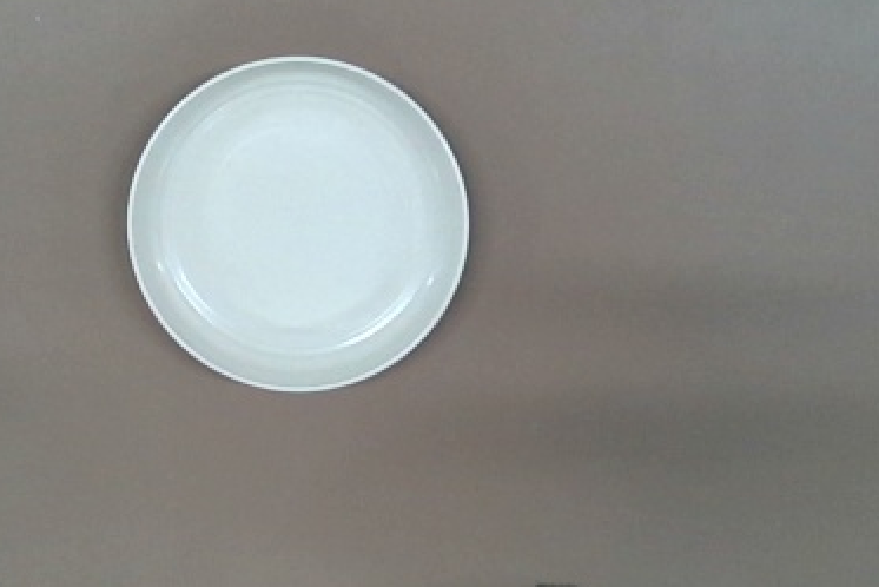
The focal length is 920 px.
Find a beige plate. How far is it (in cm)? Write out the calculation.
Pixel: (300, 225)
Edges: (126, 225), (470, 225)
Size in the image = 470 - 126 = 344 px
Actual size ≈ 20.0 cm
Distance from the camera = focal length · actual size / size in the image = 920 · 20.0 / 344 = 53.5 cm
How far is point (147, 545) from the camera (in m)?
0.605
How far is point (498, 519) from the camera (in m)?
0.600
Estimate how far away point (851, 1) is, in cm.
52.6
